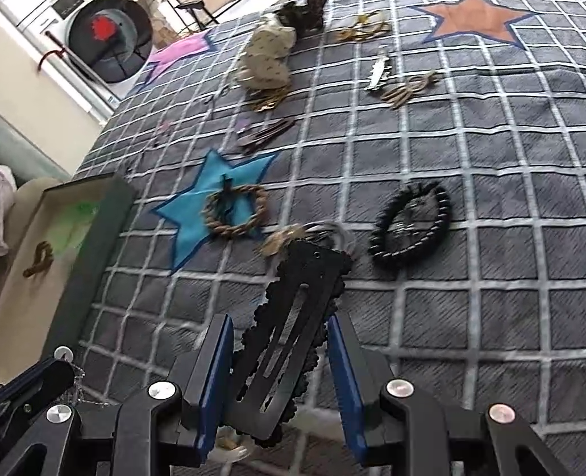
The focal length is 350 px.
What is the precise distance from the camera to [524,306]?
0.513 feet

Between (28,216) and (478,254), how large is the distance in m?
0.808

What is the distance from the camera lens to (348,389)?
0.272 ft

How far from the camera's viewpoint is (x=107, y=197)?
12.31 inches

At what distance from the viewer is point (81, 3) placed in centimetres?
124.2

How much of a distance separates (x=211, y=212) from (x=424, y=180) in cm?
16.5

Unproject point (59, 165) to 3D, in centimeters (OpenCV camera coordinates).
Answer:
(-82.0, -25.9, 101.6)

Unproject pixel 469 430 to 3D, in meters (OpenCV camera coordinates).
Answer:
(0.043, 0.046, 0.067)

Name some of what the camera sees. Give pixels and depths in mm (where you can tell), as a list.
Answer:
- beaded bracelet (410,226)
- black scalloped hair clip (293,332): 122 mm

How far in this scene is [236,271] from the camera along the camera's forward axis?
0.245 m

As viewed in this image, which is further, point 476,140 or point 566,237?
point 476,140

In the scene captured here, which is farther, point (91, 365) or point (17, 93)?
point (17, 93)

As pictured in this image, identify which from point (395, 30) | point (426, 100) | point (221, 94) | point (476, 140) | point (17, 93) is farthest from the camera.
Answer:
point (17, 93)

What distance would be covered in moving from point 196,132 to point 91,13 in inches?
63.08

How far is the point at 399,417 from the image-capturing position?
2.85 inches

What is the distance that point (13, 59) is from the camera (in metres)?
0.808

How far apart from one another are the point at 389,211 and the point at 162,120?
0.336 m

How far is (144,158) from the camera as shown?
1.254 feet
